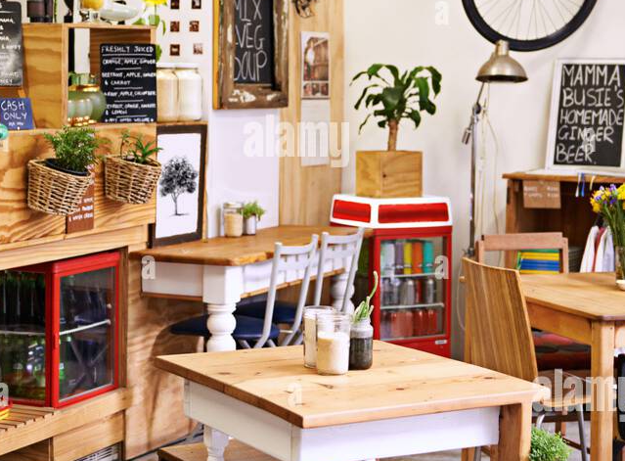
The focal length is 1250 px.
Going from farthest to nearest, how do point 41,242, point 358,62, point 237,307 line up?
point 358,62 > point 237,307 > point 41,242

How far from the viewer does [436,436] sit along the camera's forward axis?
10.6 feet

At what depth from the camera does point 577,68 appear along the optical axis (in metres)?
6.81

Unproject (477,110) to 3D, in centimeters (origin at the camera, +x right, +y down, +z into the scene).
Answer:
(92, -67, 699)

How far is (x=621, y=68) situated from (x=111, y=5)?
2.84 metres

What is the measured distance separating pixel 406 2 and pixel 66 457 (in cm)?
344

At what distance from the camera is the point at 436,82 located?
22.5 feet

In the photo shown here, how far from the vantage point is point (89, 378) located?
535cm

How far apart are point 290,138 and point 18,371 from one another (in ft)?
7.04

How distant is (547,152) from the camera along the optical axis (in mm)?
6913

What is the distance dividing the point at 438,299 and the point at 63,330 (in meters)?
2.36

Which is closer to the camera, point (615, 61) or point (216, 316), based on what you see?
point (216, 316)

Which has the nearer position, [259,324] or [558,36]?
[259,324]

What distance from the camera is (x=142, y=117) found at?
5.50m

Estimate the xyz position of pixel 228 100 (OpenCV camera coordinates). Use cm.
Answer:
(-40, -62, 598)

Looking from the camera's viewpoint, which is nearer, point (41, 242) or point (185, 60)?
point (41, 242)

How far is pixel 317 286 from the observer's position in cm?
563

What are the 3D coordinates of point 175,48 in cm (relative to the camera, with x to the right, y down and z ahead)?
(-66, -88, 600)

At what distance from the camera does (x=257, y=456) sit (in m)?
3.69

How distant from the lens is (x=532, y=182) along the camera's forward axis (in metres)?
6.63

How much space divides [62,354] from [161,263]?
2.15 ft

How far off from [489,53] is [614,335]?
301 cm

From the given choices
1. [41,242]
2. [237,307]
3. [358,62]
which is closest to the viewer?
[41,242]
